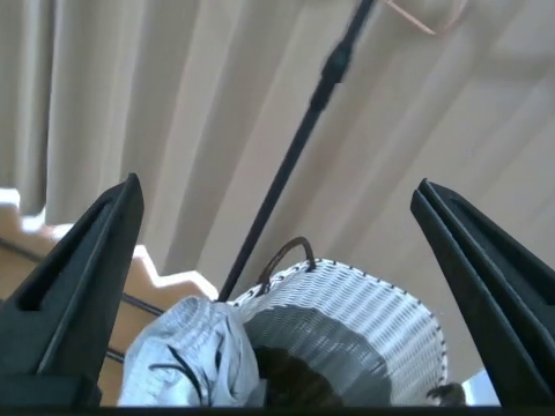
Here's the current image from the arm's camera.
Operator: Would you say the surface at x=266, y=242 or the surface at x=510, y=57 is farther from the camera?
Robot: The surface at x=266, y=242.
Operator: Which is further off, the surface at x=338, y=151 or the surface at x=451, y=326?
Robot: The surface at x=451, y=326.
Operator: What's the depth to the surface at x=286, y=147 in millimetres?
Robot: About 851 millimetres.
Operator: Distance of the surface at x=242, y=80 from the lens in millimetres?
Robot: About 769 millimetres.
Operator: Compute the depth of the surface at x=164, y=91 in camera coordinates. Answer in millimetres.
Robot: About 785 millimetres.
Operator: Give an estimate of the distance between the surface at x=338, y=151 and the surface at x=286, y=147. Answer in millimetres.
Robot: About 116 millimetres.
